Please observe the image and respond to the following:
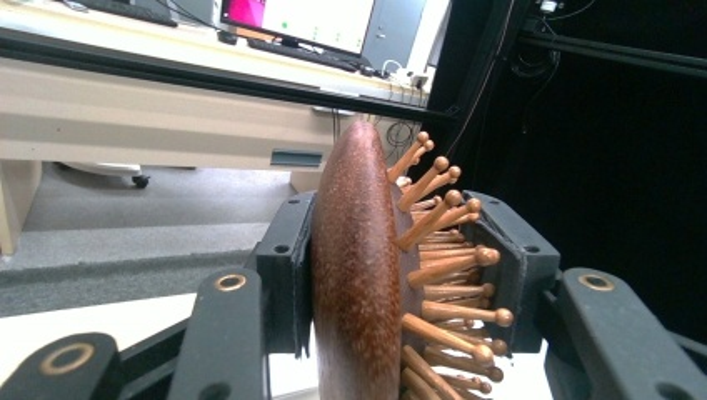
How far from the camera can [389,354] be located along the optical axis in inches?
2.67

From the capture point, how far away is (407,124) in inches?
62.43

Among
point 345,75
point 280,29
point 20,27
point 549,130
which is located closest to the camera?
point 20,27

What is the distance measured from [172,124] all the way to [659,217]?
4.744 feet

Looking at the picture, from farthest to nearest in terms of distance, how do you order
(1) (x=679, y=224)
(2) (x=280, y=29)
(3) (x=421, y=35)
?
(3) (x=421, y=35) → (2) (x=280, y=29) → (1) (x=679, y=224)

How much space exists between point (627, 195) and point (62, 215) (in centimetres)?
188.0

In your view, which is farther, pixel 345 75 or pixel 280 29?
pixel 280 29

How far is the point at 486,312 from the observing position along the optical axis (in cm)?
8.4

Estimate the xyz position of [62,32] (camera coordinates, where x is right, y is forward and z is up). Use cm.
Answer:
(-72.4, 89.2, 41.7)

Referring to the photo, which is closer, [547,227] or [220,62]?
[220,62]

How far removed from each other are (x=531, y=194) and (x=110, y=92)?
1.387 metres

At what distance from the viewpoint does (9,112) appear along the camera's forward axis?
37.92 inches

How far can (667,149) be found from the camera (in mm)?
931

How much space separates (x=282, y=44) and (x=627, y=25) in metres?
1.184

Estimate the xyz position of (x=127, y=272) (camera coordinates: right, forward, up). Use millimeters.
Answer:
(-738, 1172, -235)

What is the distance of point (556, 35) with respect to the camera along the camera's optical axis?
1.120m

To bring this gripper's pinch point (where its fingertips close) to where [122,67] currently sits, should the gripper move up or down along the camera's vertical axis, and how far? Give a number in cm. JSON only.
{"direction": "up", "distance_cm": 29.3}

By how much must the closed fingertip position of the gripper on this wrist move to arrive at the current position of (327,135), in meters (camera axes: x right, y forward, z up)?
(-0.114, 1.329, 0.264)

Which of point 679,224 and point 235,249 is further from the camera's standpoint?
point 235,249

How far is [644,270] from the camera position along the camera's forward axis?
0.990 metres

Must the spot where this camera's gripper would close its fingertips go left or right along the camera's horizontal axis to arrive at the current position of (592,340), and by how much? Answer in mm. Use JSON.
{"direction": "right", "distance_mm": 29}

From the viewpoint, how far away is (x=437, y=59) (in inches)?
47.75

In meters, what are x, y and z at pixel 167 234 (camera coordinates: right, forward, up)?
(-0.721, 1.394, -0.131)

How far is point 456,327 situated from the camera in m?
0.089

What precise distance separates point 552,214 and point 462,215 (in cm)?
129.5

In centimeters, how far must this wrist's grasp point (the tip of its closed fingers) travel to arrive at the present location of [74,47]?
90.9

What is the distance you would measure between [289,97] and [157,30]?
477 millimetres
